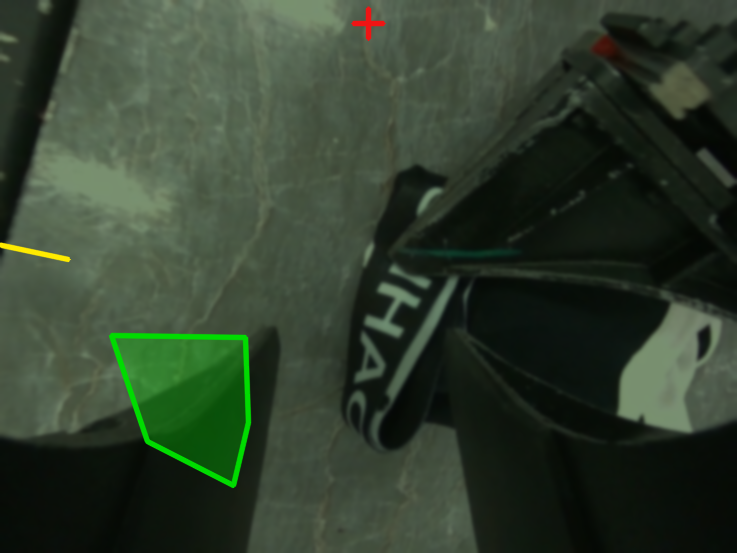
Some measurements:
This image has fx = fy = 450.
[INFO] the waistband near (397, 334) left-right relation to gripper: right
